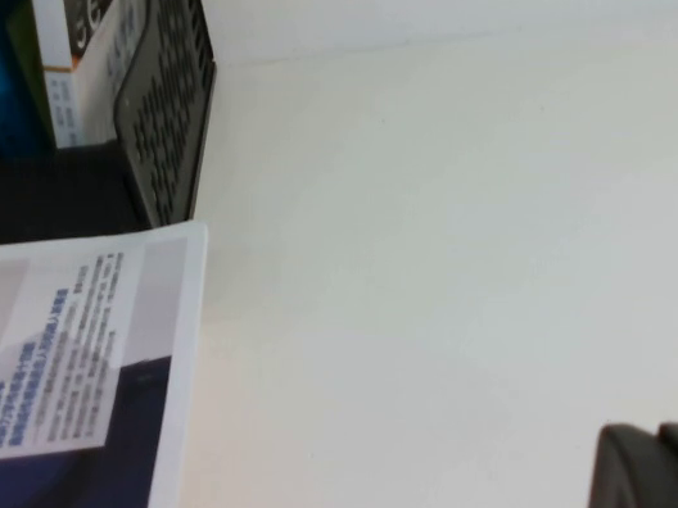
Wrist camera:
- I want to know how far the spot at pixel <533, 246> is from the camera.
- 39.6 centimeters
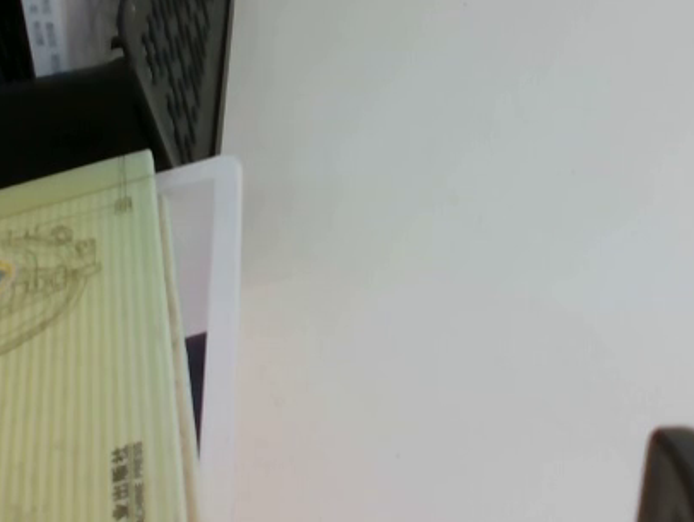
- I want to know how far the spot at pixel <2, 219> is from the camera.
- 33.1 centimeters
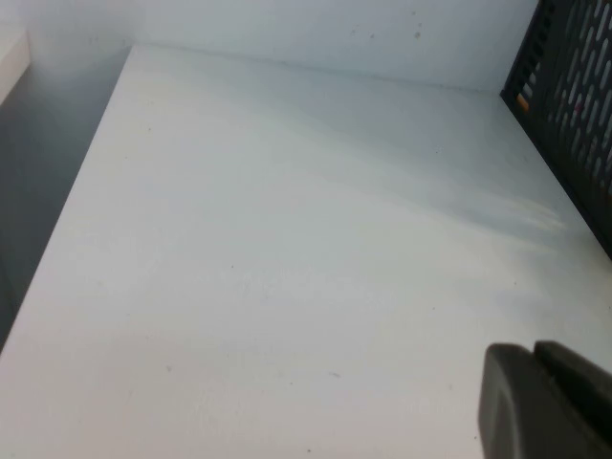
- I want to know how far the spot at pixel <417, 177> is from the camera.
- 45.8 centimeters
